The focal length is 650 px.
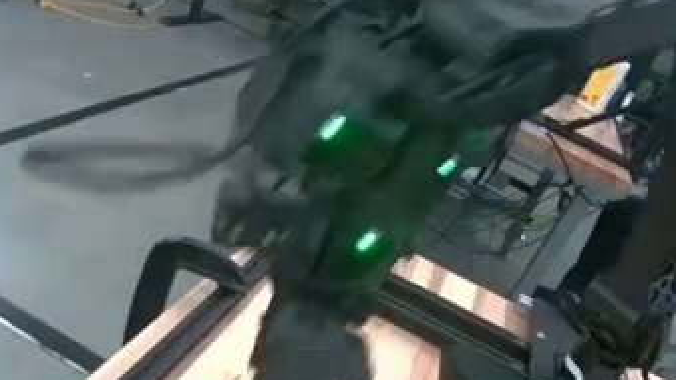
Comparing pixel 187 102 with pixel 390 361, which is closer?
pixel 390 361

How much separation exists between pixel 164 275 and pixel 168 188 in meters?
2.02

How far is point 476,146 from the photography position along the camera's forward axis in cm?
36.0

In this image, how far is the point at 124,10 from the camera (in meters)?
4.30

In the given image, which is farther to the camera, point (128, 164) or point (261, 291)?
point (128, 164)

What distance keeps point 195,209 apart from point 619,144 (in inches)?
59.69

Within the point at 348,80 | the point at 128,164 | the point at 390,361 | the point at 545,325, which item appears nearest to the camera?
the point at 348,80

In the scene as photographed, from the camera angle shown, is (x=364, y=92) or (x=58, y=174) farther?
(x=58, y=174)

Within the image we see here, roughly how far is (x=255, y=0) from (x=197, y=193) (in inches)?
116.91

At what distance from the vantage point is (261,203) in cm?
35.6

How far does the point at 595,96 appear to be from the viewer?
244.8cm

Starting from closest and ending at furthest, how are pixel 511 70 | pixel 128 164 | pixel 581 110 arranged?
pixel 511 70 < pixel 581 110 < pixel 128 164

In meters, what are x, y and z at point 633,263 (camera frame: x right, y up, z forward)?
(0.283, -0.071, 0.612)

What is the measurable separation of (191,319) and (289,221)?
9.59 inches

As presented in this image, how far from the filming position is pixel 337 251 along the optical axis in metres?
0.36

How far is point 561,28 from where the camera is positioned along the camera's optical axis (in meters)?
0.35

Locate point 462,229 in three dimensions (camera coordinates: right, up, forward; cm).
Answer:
(54.6, -17.9, 283.6)

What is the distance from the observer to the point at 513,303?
2.774ft

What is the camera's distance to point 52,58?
3240mm

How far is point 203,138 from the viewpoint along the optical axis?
308.2 centimetres

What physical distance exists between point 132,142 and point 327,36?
2.63 metres

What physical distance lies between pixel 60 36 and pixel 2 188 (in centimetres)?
165.1

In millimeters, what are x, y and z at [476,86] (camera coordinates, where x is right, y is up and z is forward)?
(69, 50, 327)
